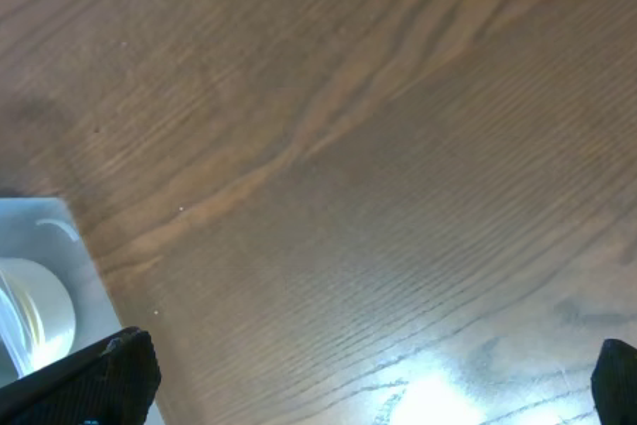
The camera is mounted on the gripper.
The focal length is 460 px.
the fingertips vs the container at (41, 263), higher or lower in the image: Lower.
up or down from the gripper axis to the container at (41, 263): Down.
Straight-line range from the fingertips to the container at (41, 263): 0.351 metres.
